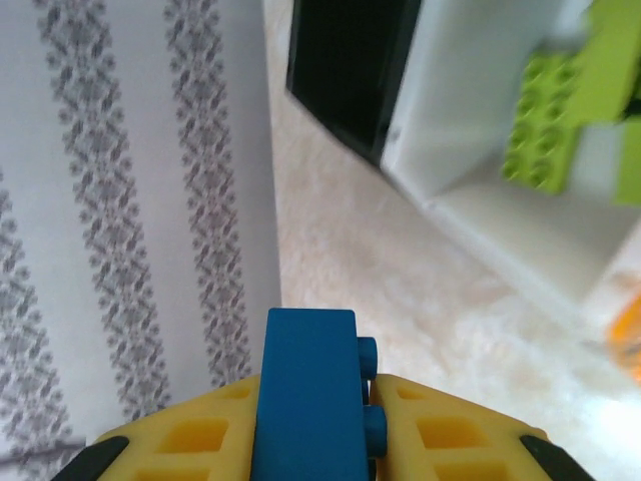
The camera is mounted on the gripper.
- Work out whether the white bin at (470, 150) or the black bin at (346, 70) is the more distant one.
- The black bin.
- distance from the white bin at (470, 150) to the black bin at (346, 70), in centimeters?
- 11.2 centimeters.
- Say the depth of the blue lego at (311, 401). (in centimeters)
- 7.5 centimeters.
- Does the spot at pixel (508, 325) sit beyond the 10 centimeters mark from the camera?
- Yes.
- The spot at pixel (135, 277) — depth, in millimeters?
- 544 millimeters.
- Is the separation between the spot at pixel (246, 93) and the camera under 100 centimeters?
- Yes.
